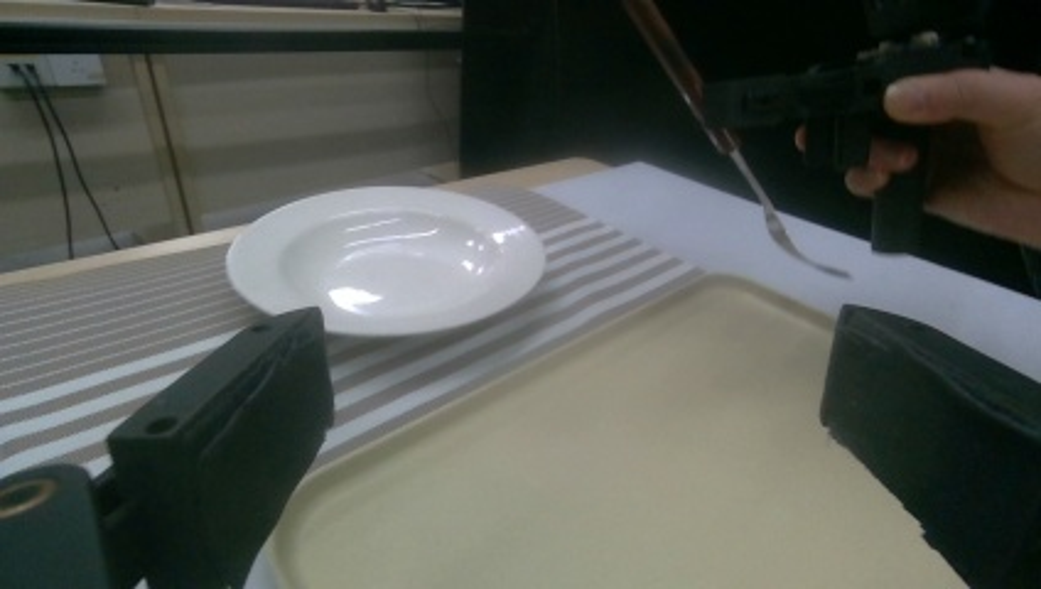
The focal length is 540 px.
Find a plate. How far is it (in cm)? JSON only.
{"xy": [386, 251], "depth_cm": 42.2}
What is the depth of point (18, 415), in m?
0.261
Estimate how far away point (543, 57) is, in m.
1.359
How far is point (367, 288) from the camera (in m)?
0.376
